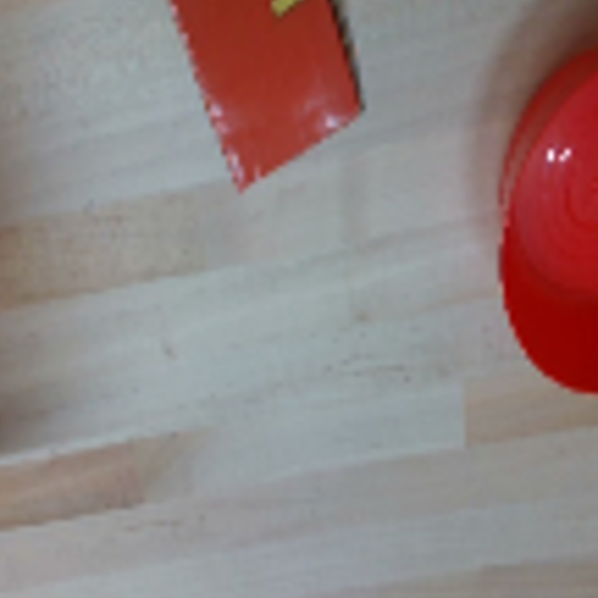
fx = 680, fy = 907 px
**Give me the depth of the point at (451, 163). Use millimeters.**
344 millimeters

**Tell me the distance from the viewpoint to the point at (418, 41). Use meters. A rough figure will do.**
0.33 meters

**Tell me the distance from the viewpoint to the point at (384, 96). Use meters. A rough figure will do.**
0.34 meters

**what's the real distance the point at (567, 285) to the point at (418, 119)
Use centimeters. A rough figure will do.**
10 centimeters

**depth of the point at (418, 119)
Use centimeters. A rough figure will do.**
34 centimeters

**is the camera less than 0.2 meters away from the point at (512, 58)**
no

